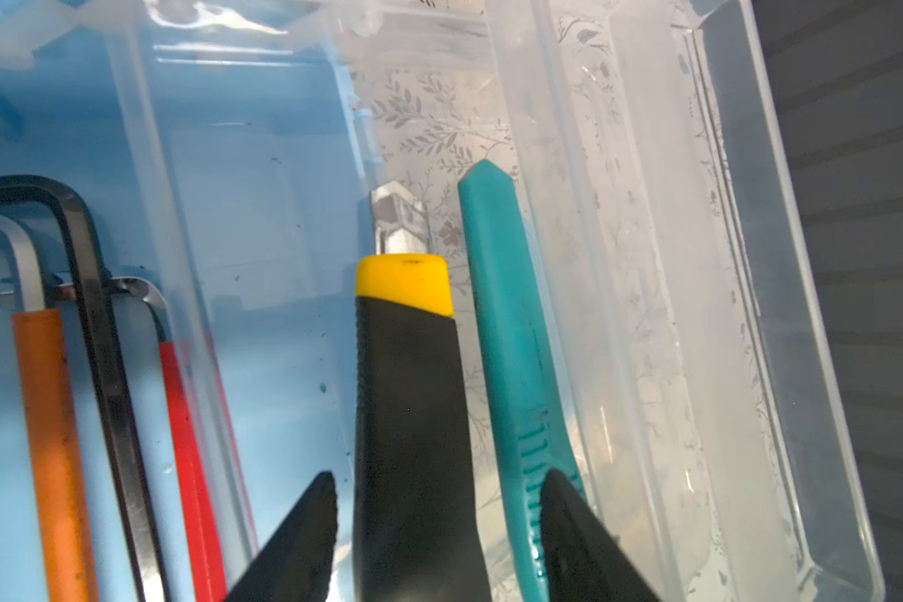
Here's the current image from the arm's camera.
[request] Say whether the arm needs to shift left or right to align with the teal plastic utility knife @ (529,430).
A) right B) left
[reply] A) right
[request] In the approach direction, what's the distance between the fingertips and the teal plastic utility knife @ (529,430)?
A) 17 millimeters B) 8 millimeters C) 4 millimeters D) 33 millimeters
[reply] D) 33 millimeters
